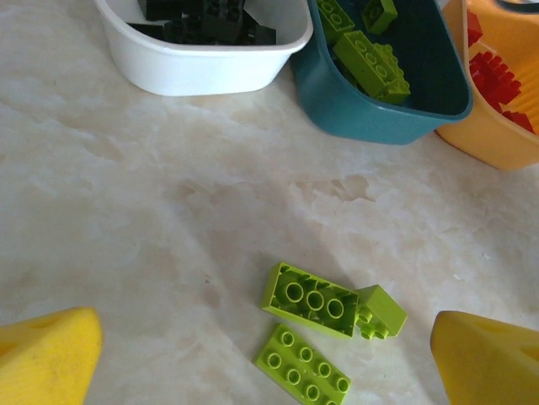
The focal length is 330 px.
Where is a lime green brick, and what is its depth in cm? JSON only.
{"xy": [381, 316], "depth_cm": 22.5}
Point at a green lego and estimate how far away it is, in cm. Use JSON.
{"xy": [289, 360], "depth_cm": 21.4}
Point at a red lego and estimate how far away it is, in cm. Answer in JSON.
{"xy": [474, 27], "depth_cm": 42.6}
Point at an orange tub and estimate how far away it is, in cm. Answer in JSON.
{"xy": [485, 135], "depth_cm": 33.5}
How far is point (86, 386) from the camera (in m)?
0.09
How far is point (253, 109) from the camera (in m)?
0.29
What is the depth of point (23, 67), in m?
0.24
